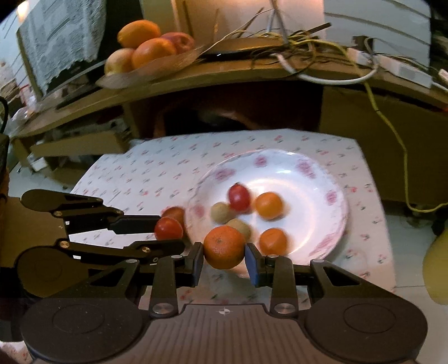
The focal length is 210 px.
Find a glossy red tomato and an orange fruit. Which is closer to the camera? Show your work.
Glossy red tomato: pixel (168, 228), depth ≈ 18.1 cm
Orange fruit: pixel (224, 243), depth ≈ 13.3 cm
Comparison: 13.3 < 18.1
Closer: orange fruit
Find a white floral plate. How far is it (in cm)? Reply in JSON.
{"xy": [313, 221], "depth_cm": 21.7}
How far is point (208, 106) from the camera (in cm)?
41.3
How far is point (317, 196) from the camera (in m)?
0.23
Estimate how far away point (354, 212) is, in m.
0.22
